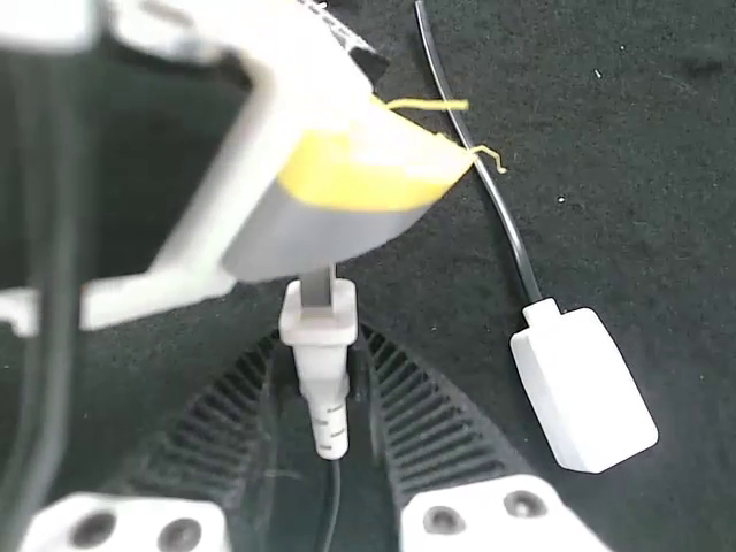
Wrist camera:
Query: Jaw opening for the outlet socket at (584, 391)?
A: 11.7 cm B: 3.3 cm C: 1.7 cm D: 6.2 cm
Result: B: 3.3 cm
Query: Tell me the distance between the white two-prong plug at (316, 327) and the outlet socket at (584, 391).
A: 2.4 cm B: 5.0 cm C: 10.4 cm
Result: C: 10.4 cm
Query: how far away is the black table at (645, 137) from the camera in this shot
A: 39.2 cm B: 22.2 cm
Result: B: 22.2 cm
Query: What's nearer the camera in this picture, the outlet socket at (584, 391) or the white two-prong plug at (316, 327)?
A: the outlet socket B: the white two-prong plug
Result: B: the white two-prong plug
